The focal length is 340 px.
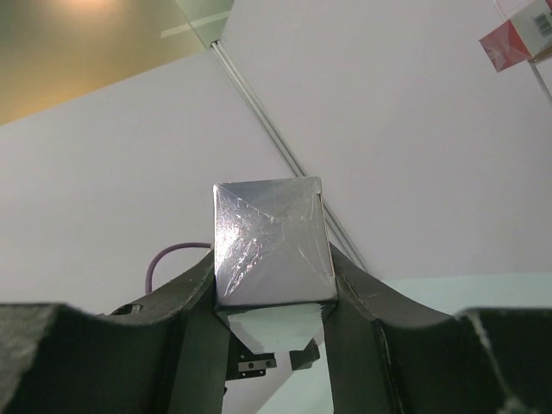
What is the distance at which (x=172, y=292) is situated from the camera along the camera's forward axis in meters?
0.09

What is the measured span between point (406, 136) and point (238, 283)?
0.74 metres

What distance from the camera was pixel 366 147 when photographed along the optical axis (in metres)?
0.85

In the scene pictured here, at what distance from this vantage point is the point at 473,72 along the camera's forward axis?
0.58 metres

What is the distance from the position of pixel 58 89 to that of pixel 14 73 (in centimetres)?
14.2

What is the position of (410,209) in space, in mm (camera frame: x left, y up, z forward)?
(-331, 0, 848)

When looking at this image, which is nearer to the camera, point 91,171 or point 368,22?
point 368,22

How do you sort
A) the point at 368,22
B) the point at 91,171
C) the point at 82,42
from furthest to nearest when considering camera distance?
the point at 82,42
the point at 91,171
the point at 368,22

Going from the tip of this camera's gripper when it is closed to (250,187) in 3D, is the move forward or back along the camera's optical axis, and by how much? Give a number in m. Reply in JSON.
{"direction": "back", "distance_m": 0.039}

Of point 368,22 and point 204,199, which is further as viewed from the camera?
point 204,199

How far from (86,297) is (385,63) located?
33.55 inches

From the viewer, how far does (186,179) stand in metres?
0.95

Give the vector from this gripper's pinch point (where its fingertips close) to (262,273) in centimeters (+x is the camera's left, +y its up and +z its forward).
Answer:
(0.4, -0.2, -5.4)

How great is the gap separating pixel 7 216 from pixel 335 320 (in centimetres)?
91.8

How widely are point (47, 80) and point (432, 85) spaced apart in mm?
1280

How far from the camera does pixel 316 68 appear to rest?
0.83 m

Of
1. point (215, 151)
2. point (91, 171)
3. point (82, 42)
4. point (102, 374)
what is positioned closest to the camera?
point (102, 374)

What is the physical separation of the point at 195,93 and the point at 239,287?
102.0 centimetres

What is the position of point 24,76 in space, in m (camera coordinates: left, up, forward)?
(0.904, 0.470, 1.180)

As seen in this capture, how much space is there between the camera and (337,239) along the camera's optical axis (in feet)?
3.61

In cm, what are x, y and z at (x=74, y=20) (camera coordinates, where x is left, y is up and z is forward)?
(80.0, 73.6, 129.9)

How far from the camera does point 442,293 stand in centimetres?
82.0

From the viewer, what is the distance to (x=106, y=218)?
2.779 feet

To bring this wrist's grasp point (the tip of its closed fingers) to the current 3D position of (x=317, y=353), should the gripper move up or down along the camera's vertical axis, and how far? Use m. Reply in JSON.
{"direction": "down", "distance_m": 0.117}

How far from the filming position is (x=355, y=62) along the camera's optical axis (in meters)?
0.74

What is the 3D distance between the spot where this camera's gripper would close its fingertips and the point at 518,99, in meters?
0.60

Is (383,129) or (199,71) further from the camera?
(199,71)
